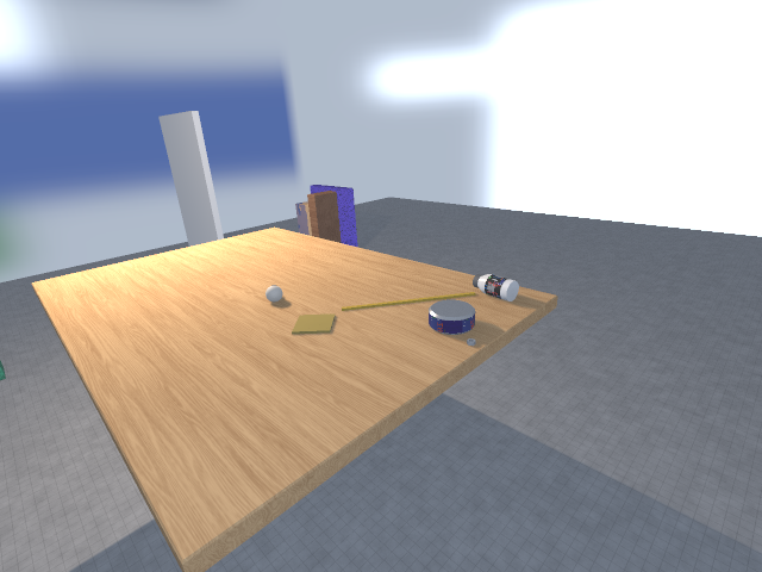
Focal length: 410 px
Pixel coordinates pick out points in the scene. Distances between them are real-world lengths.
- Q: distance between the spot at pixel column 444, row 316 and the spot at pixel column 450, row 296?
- roughly 7 inches
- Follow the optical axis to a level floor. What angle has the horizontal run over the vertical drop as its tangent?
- roughly 69 degrees
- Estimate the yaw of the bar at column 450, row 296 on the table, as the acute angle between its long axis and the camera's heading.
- roughly 82 degrees
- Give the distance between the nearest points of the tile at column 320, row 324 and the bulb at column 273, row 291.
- roughly 4 inches
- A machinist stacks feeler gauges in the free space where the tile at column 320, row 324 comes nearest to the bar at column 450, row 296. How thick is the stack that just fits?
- roughly 1 inch
